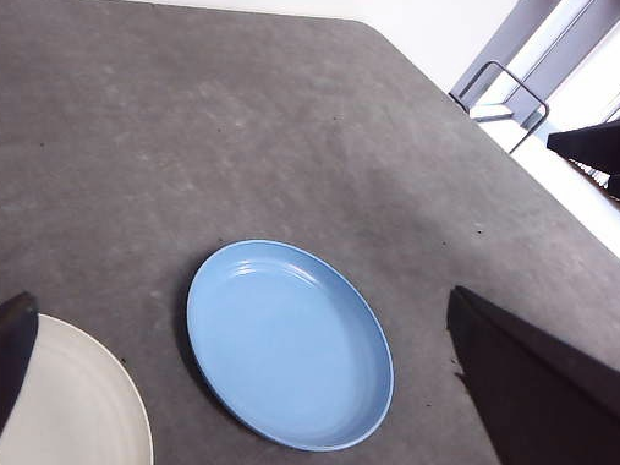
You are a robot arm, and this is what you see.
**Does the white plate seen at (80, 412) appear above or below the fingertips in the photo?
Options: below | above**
below

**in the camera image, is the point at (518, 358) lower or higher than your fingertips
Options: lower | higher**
lower

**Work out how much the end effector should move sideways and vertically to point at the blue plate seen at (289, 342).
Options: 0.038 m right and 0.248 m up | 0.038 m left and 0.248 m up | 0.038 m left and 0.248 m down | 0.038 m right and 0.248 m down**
0.038 m right and 0.248 m down

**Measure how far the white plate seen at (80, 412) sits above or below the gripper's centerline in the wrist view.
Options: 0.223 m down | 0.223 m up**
0.223 m down

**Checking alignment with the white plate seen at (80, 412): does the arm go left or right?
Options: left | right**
left

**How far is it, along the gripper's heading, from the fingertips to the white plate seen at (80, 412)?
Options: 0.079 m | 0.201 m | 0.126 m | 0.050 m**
0.201 m

